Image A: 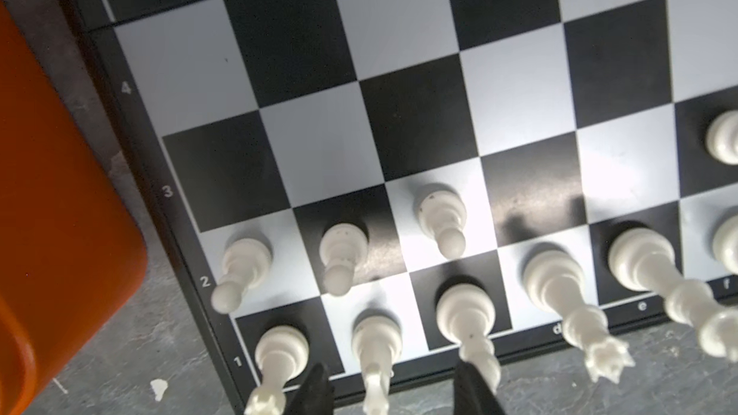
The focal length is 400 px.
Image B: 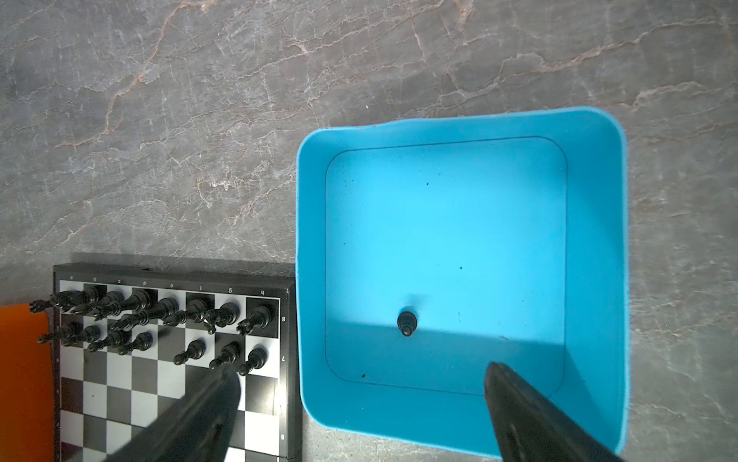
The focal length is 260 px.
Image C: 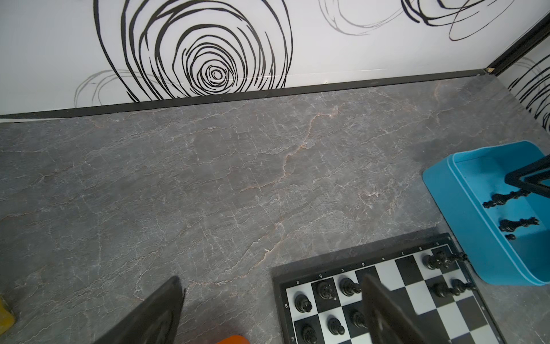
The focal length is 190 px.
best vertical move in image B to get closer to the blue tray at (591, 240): up
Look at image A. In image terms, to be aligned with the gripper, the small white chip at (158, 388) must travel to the right.
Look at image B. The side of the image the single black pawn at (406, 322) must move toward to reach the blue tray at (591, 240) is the right.
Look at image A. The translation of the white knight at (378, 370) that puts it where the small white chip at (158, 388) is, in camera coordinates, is 9.3 cm to the left, 3.1 cm down and 4.7 cm forward.
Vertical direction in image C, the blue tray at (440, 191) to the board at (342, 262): down.
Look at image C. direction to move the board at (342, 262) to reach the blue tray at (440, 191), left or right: right
